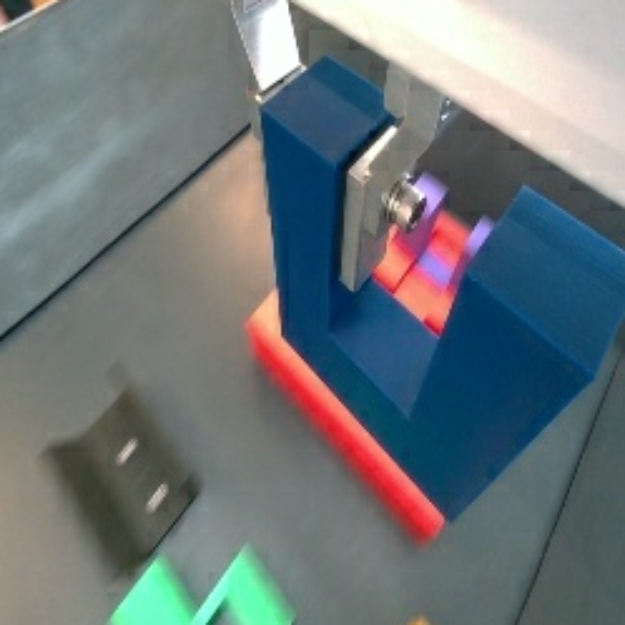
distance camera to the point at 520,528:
38.2 centimetres
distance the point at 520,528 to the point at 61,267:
55.3 centimetres
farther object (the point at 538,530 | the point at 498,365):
the point at 538,530
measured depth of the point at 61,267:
46.7 centimetres
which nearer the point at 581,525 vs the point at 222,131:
the point at 581,525
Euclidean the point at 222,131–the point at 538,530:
53.9 centimetres
